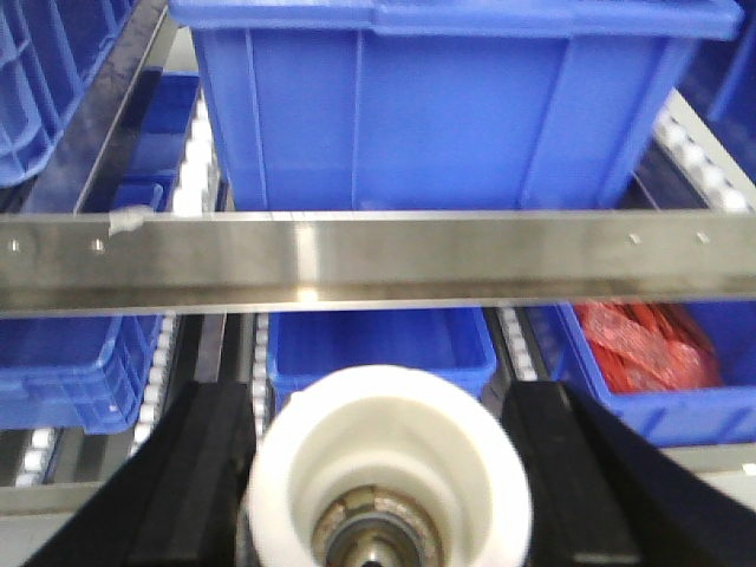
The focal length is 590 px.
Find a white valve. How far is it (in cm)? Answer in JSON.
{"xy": [390, 473], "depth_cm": 11.2}
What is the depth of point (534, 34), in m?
0.363
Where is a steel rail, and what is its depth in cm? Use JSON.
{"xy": [378, 260], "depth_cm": 45.8}
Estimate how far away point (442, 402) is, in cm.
10.6
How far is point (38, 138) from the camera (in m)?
0.449
